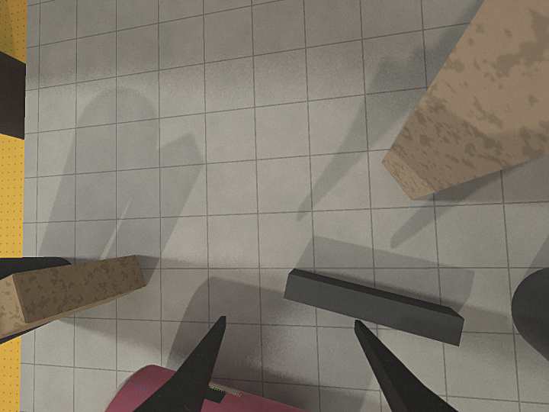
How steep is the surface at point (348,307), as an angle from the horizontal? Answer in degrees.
0
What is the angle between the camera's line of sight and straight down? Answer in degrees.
13
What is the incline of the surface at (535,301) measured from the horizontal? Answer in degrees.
84
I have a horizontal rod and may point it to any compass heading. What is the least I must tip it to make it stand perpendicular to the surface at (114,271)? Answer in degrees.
0
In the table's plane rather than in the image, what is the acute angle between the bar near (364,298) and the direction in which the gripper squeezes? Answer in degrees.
10
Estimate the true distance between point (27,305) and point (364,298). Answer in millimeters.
165
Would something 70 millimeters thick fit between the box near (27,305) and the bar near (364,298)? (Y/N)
Y
